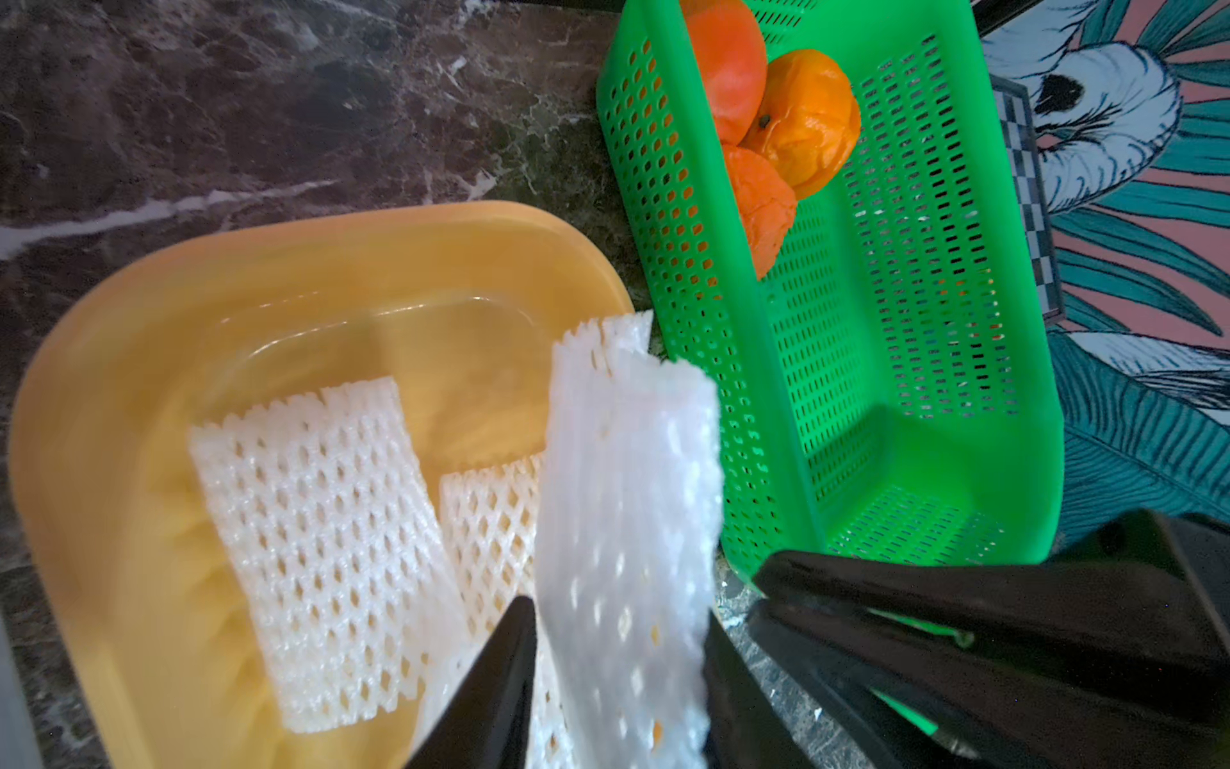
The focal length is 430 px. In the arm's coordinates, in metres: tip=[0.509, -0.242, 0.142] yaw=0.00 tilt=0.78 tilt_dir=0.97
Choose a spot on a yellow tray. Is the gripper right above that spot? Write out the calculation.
Yellow tray: at (100, 399)
Where the gripper would land: (604, 616)
Gap right in the picture ≈ -0.106 m
Gap up in the picture ≈ 0.046 m
Picture right, in the arm's axes = (cos(yaw), sin(yaw)) = (cos(0.00), sin(0.00)) = (1.000, 0.000)
Picture up, in the arm's axes = (-sin(yaw), cos(yaw)) = (0.000, 1.000)
Move = gap right · picture right + gap up · picture up = -0.106 · (1.000, 0.000) + 0.046 · (0.000, 1.000) = (-0.106, 0.046) m
Target = tip + move = (0.509, -0.242) + (-0.106, 0.046) = (0.403, -0.196) m
Length of the move = √((-0.106)² + 0.046²) = 0.116 m
Lined up (within 0.02 m)? 0.116 ≥ 0.02, so no
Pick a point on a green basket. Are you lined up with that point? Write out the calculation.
Green basket: at (831, 399)
Where the gripper would land: (604, 616)
Gap right in the picture ≈ 0.255 m
Gap up in the picture ≈ 0.063 m
Picture right, in the arm's axes = (cos(yaw), sin(yaw)) = (cos(0.00), sin(0.00)) = (1.000, 0.000)
Picture up, in the arm's axes = (-sin(yaw), cos(yaw)) = (0.000, 1.000)
Move = gap right · picture right + gap up · picture up = 0.255 · (1.000, 0.000) + 0.063 · (0.000, 1.000) = (0.255, 0.063) m
Target = tip + move = (0.509, -0.242) + (0.255, 0.063) = (0.764, -0.179) m
Length of the move = √(0.255² + 0.063²) = 0.263 m
Lined up (within 0.02 m)? 0.263 ≥ 0.02, so no
